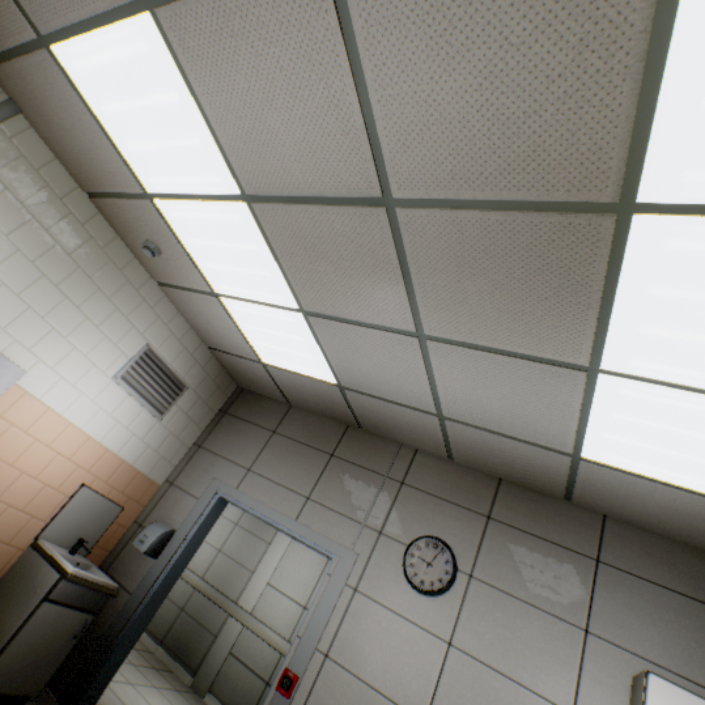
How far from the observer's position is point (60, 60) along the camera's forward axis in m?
2.36

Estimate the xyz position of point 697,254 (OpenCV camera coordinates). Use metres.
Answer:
(1.29, -0.37, 1.55)

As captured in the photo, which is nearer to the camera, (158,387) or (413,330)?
(413,330)

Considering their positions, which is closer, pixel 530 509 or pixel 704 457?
pixel 704 457

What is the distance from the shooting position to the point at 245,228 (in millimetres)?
2771

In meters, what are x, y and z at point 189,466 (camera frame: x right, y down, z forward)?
(-1.88, 1.29, 4.89)

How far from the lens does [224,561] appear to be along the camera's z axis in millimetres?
7432

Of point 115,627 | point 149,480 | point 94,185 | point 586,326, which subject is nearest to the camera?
point 586,326

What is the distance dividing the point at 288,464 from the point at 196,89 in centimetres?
354

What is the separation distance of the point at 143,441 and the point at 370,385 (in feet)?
8.57

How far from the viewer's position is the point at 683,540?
10.4 ft

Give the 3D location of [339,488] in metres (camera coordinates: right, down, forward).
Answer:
(-0.13, 1.33, 4.21)

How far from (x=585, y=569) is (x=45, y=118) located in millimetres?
5161

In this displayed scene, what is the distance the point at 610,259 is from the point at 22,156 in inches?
156

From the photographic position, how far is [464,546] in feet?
11.7

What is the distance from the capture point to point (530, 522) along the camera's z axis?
3.55 metres

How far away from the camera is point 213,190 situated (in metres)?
2.62

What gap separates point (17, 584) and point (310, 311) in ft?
10.9

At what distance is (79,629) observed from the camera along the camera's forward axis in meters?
3.72

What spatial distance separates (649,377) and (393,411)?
6.89 ft

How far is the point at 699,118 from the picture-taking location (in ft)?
4.07

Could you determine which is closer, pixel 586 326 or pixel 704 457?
pixel 586 326

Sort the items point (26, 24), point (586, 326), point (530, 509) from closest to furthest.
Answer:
point (586, 326) < point (26, 24) < point (530, 509)
